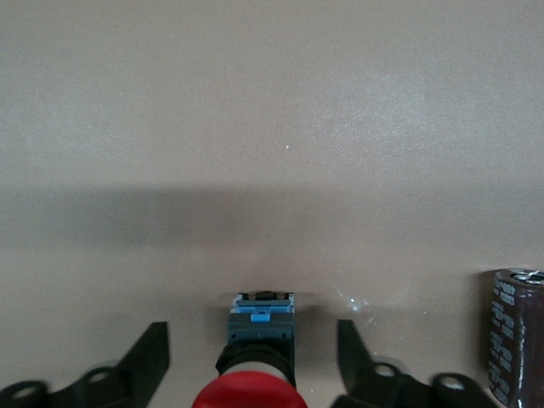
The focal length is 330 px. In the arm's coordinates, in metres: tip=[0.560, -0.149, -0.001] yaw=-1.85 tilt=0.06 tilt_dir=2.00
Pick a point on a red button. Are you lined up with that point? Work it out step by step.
Red button: at (256, 377)
Going straight down, the gripper lands at: (257, 314)
Error right in the picture ≈ 0.007 m
Error up in the picture ≈ 0.012 m, ignoring height (the point only appears below the landing spot because of the viewpoint)
Picture right, in the arm's axes = (cos(yaw), sin(yaw)) = (cos(-1.85), sin(-1.85)) = (-0.276, -0.961)
Picture up, in the arm's axes = (-sin(yaw), cos(yaw)) = (0.961, -0.276)
Move = error right * picture right + error up * picture up = 0.007 * (-0.276, -0.961) + 0.012 * (0.961, -0.276) = (0.010, -0.010) m
New position = tip + move = (0.560, -0.149) + (0.010, -0.010) = (0.570, -0.159) m
Length of the move = sqrt(0.010^2 + (-0.010)^2) = 0.014 m
Lined up (within 0.02 m)? 0.014 < 0.02, so yes
